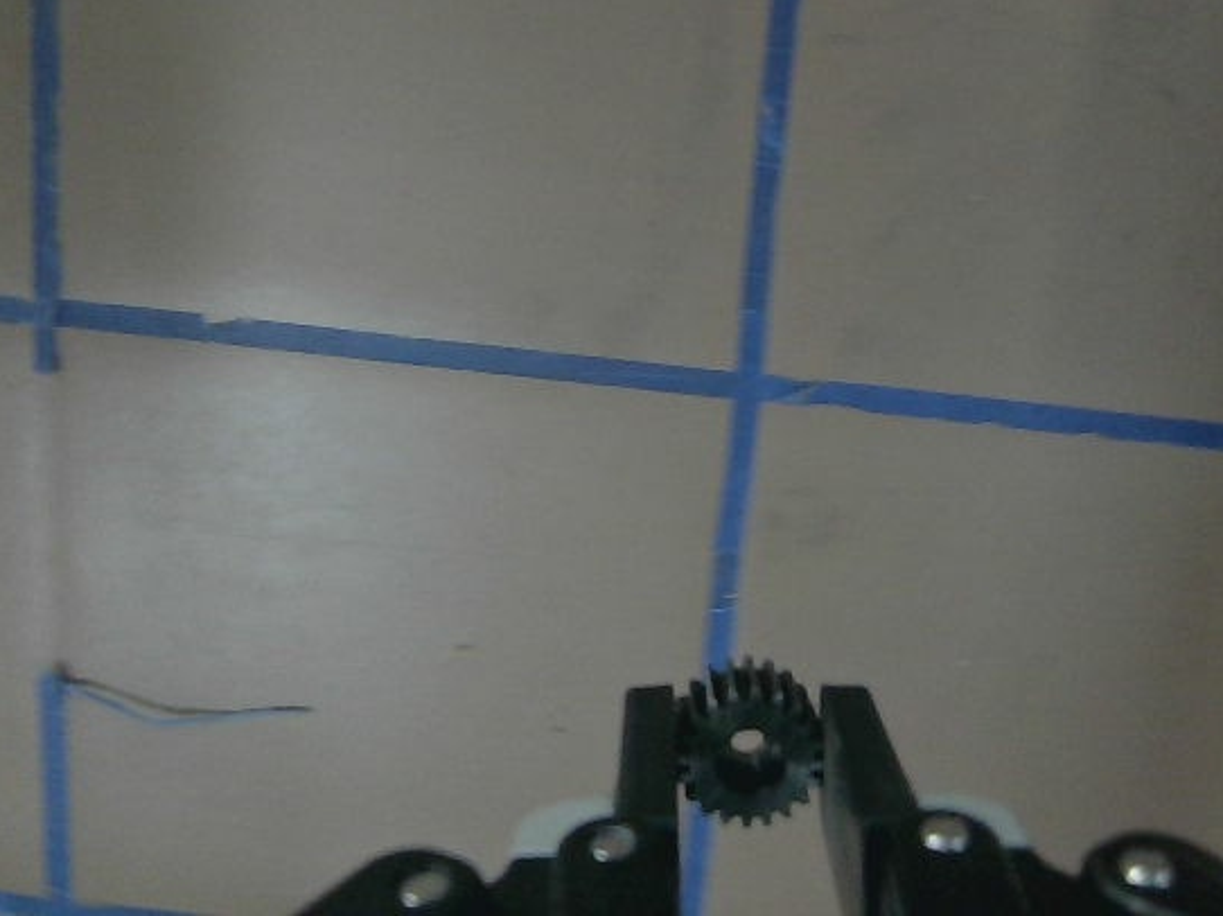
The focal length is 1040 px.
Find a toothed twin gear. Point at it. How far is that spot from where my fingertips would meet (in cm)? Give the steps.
Where the fingertips would meet: pixel (749, 759), depth ≈ 16.0 cm
Toothed twin gear: pixel (748, 736), depth ≈ 15.0 cm
Ahead = object depth - fingertip depth = 15.0 - 16.0 = -1.0 cm
Right of the fingertips ≈ -0.1 cm
Down from the fingertips ≈ -0.7 cm
Straight-line distance = √(ahead² + right² + down²) = √((-1.0)² + (-0.1)² + (-0.7)²) = 1.2 cm
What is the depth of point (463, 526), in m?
0.38
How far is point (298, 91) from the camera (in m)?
0.35
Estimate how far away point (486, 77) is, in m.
0.35
